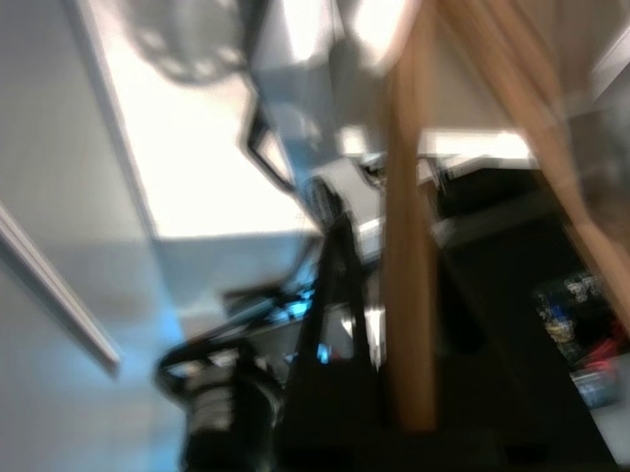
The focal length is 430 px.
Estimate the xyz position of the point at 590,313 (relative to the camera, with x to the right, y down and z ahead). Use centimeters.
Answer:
(27.4, 7.8, 40.6)

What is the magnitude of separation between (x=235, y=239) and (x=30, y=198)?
29.40 inches

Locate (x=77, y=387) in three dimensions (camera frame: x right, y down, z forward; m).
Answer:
(-0.276, 0.177, 0.506)

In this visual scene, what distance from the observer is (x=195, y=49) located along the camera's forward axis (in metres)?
0.681

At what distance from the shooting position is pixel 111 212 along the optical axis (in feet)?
2.385

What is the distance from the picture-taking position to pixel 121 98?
0.738m

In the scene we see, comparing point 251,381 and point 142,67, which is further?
point 142,67

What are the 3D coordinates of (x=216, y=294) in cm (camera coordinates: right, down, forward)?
(-32.7, 19.3, 142.9)

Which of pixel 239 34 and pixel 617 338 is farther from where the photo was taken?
pixel 239 34

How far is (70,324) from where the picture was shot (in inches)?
19.44

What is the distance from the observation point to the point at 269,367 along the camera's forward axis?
43.1cm

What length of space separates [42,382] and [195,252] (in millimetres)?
785

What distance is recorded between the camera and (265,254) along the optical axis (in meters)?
1.238

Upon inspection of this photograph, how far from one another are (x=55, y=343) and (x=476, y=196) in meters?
0.452

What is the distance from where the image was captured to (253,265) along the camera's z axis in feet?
4.218

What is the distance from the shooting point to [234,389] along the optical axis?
417 mm

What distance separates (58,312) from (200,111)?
0.445 m

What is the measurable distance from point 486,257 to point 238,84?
56.1 centimetres

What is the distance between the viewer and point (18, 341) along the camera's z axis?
14.71 inches

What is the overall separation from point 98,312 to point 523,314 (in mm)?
549

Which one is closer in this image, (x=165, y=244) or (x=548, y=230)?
(x=548, y=230)

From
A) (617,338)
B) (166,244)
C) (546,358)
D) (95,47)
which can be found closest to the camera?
(546,358)

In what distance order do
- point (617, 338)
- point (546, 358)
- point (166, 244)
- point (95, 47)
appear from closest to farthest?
point (546, 358) → point (617, 338) → point (95, 47) → point (166, 244)
